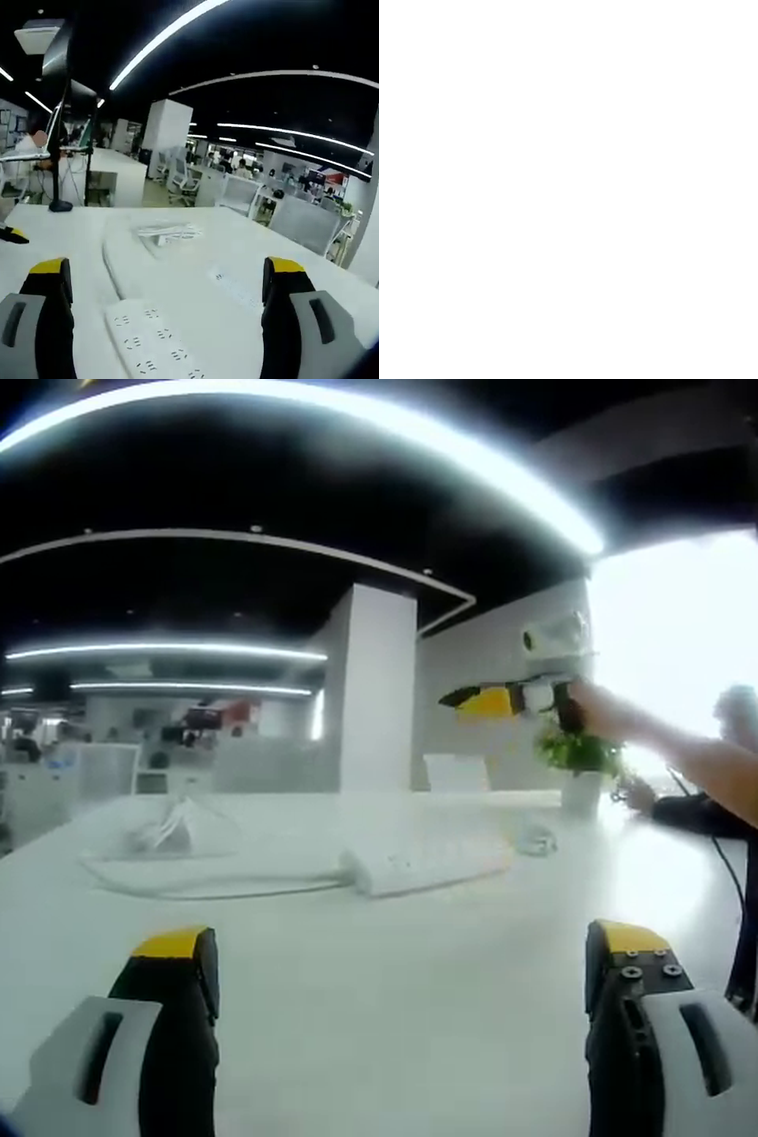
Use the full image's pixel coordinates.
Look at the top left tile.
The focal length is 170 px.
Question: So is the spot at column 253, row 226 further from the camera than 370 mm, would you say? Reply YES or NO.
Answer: YES

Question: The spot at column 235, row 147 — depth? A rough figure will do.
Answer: It's about 478 cm away.

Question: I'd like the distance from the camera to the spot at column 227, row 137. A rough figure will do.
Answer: Close to 494 cm.

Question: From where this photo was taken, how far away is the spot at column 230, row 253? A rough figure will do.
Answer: It's roughly 54 cm from the lens.

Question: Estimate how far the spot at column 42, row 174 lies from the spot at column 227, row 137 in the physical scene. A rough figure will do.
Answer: Roughly 482 cm.

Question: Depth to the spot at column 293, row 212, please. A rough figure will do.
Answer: Close to 96 cm.

